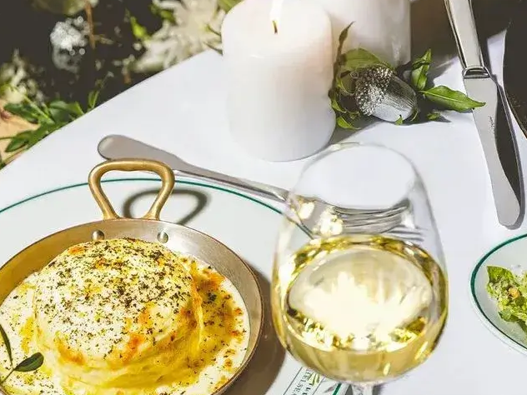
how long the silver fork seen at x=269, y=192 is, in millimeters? approximately 196 millimeters
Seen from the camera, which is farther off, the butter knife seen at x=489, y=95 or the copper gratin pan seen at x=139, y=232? the butter knife
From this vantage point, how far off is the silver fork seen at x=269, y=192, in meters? approximately 0.804 meters
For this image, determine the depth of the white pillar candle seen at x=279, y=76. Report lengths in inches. approximately 31.7 inches
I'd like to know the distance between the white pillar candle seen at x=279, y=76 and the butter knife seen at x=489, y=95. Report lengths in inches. approximately 5.6 inches
